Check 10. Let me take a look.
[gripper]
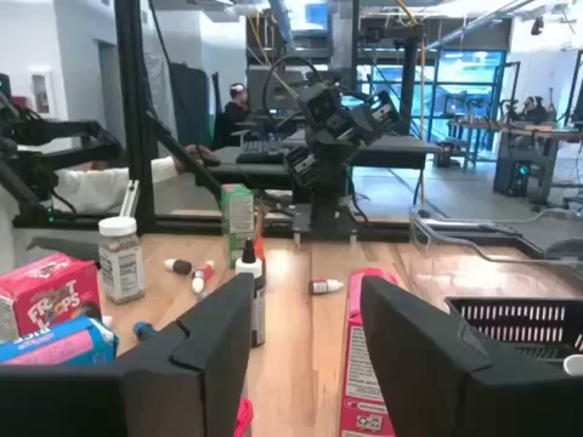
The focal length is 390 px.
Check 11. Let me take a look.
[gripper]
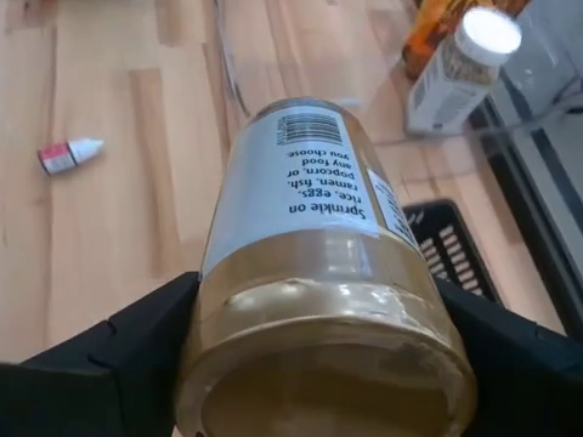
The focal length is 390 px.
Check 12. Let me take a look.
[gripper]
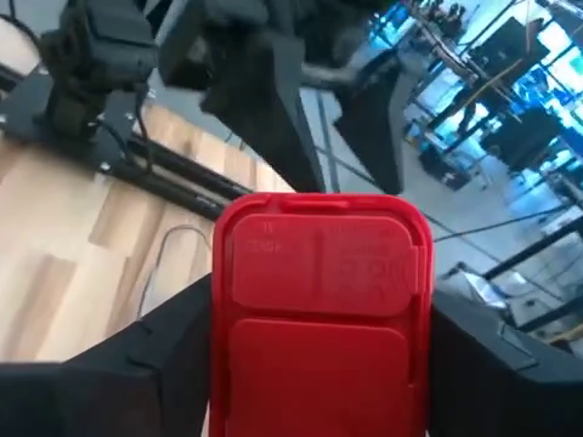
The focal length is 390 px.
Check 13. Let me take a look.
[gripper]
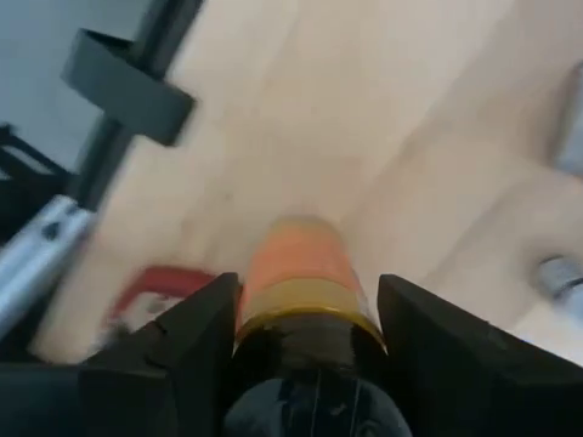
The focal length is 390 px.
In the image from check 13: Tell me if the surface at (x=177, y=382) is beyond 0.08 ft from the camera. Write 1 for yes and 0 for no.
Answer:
1
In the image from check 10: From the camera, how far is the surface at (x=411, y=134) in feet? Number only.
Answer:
4.9
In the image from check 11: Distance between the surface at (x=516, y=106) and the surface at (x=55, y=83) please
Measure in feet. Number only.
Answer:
1.4
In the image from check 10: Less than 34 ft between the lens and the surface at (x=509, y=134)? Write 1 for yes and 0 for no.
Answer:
1
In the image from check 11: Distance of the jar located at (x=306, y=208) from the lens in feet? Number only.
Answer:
0.3
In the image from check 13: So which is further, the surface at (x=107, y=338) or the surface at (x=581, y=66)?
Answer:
surface at (x=107, y=338)
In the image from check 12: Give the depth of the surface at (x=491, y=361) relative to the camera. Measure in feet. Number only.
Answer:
0.2
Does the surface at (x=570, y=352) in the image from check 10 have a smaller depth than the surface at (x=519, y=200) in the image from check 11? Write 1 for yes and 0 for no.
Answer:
0
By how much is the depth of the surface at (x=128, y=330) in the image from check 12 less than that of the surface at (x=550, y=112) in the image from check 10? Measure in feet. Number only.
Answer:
14.5
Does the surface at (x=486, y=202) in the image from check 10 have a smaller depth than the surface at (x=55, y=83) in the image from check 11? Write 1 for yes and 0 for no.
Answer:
0
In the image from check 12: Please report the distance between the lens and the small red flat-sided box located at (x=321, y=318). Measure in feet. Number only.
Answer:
0.3
